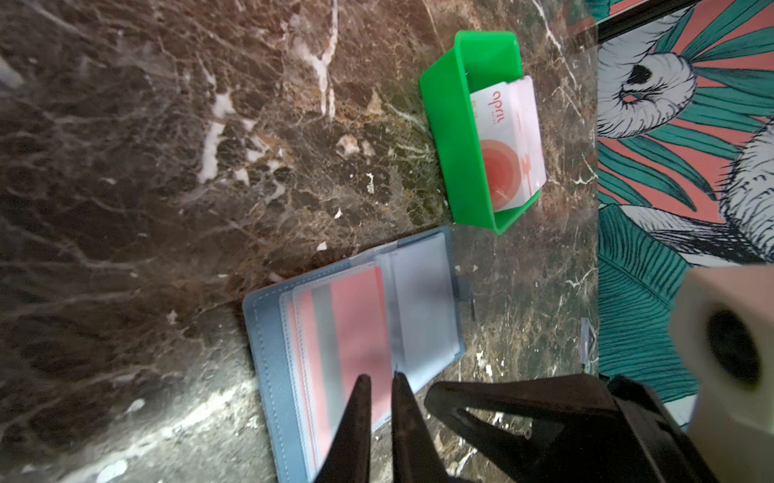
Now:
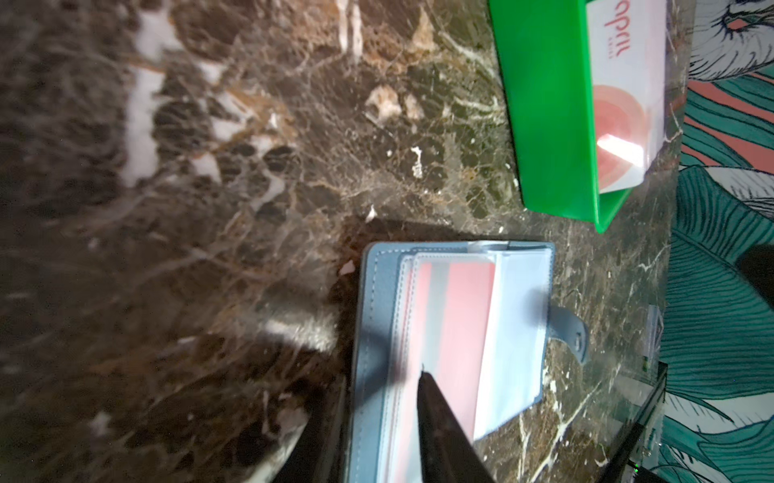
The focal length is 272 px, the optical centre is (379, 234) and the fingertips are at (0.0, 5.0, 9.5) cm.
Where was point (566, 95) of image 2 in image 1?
[467, 144]
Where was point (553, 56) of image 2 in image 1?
[457, 121]
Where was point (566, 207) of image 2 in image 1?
[478, 220]
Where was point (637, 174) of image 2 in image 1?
[520, 199]
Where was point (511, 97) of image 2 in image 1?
[438, 144]
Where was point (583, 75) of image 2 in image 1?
[472, 133]
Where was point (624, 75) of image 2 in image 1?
[503, 134]
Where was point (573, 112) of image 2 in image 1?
[471, 155]
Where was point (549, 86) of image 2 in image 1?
[457, 139]
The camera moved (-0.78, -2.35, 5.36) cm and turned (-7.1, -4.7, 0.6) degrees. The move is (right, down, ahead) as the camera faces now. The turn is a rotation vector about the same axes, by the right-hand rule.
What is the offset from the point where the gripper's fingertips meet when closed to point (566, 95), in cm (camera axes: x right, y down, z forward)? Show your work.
Match in image 1: (467, 144)
Lens distortion: small
Without the rotation = (467, 144) rotated by (7.1, 4.7, -0.6) degrees = (497, 100)
Parallax in x = 497 - 566 = -69 px
Pixels from centre = 497 - 379 = 118 px
Depth = (focal length * move right - pixels from centre * move ahead) / parallax = (272 * (-0.78) - 118 * 5.36) / (-69) = (-212.16 - 632.48) / (-69) = -844.64 / (-69) = 12.2 cm
Right of the camera ≈ 8.5 cm
Down from the camera ≈ -5.9 cm
From the fingertips = (right, down, depth) - fingertips = (8.5, -5.9, 12.2) - (0.0, 5.0, 9.5) = (8.5, -10.9, 2.7) cm
Between the fingers? no
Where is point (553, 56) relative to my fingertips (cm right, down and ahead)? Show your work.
Match in image 1: (457, 121)
Lens distortion: small
Without the rotation = (457, 121) rotated by (7.1, 4.7, -0.6) degrees = (486, 74)
Parallax in x = 486 - 553 = -67 px
Pixels from centre = 486 - 379 = 107 px
Depth = (focal length * move right - pixels from centre * move ahead) / parallax = (272 * (-0.78) - 107 * 5.36) / (-67) = (-212.16 - 573.52) / (-67) = -785.68 / (-67) = 11.7 cm
Right of the camera ≈ 7.5 cm
Down from the camera ≈ -7.2 cm
From the fingertips = (right, down, depth) - fingertips = (7.5, -7.2, 11.7) - (0.0, 5.0, 9.5) = (7.5, -12.2, 2.2) cm
Between the fingers? no
